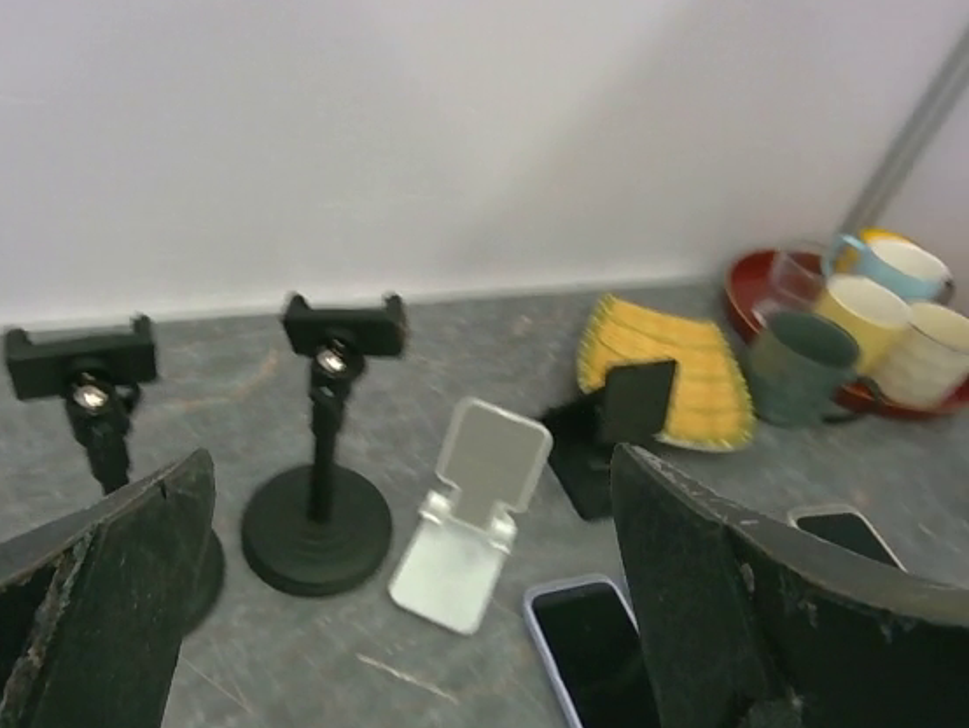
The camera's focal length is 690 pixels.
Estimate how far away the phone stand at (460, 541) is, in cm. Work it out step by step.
Real size ≈ 15.3 cm
Opposite edges: (432, 619), (508, 412)
Size in pixels = √((508 − 432)² + (619 − 412)²) = 221 px
Distance from the camera = focal length × real size / size in pixels = 690 × 15.3 / 221 = 47.8 cm
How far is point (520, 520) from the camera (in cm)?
55.1
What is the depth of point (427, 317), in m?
0.726
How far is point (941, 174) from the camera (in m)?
0.825
